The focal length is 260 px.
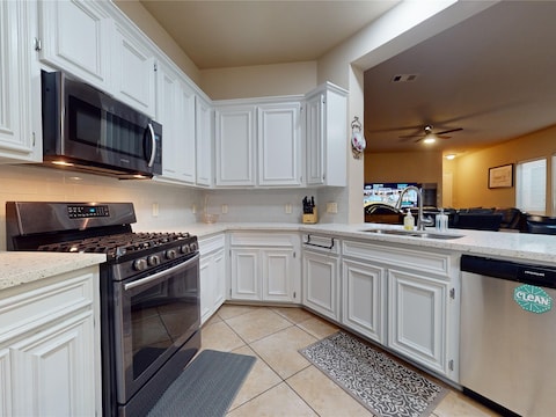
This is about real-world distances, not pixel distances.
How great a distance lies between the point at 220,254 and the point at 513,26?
11.5 feet

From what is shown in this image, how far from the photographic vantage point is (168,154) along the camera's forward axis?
2.16m

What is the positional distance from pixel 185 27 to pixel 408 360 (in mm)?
3441

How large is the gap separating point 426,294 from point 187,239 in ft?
5.23

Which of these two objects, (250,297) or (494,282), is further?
(250,297)

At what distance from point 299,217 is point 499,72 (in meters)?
3.12

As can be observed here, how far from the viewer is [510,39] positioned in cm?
250

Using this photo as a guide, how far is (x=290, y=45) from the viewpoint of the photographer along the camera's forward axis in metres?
2.82

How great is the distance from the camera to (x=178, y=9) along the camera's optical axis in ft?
7.63

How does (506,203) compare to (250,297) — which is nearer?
(250,297)

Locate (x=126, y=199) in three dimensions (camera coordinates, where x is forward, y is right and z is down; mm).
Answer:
(2077, -1183, -68)

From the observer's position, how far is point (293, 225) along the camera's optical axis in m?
2.83

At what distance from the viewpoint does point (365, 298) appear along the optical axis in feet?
6.44

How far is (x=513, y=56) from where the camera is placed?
2788 millimetres

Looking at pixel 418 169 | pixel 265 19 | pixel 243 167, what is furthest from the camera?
pixel 418 169

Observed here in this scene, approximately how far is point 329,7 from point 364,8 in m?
0.31

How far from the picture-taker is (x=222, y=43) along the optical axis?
2.80 meters

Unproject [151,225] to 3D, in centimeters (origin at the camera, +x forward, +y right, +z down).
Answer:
(236, -113, 15)

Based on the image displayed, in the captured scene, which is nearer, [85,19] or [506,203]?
[85,19]

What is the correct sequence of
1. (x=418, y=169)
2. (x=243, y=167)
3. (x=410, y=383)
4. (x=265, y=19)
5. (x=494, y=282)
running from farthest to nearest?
(x=418, y=169) > (x=243, y=167) > (x=265, y=19) > (x=410, y=383) > (x=494, y=282)

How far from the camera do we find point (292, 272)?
2.63 meters

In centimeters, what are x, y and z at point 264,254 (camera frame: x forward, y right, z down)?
(266, -13, 47)

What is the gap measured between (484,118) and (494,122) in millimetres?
402
